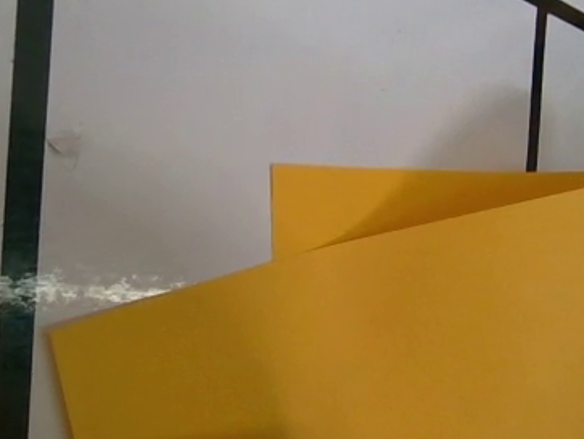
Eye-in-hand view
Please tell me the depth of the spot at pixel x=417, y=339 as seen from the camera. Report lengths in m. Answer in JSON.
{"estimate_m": 0.103}
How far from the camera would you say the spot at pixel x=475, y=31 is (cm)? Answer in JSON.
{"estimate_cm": 12.1}
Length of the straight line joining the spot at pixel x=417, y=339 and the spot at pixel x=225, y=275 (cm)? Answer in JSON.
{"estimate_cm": 3.5}
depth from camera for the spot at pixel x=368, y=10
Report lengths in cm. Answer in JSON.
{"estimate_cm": 10.4}
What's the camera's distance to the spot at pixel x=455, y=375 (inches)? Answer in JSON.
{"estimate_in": 4.1}
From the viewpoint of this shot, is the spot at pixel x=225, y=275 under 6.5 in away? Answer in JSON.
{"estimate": true}
